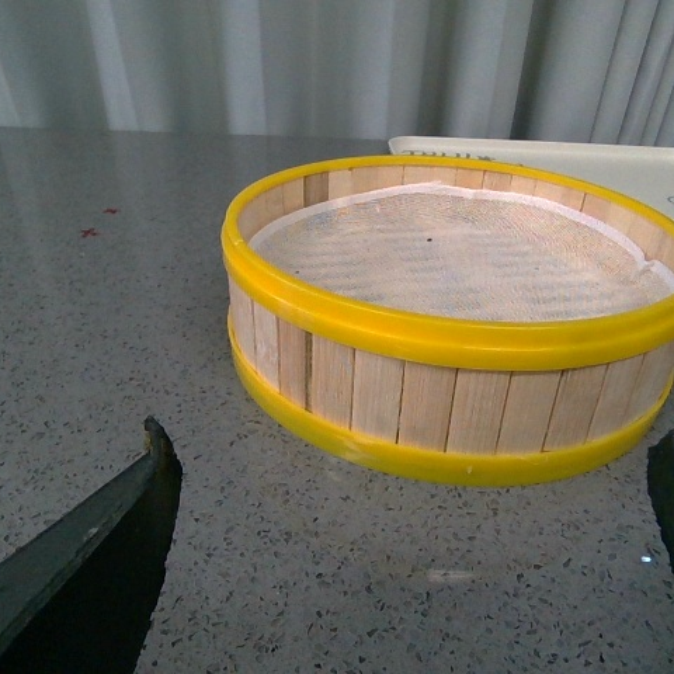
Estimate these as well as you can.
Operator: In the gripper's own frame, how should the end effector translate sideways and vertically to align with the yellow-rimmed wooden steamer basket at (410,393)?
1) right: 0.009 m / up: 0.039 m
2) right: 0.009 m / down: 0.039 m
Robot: 2) right: 0.009 m / down: 0.039 m
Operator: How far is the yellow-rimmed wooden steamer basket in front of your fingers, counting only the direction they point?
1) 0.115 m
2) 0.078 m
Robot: 2) 0.078 m
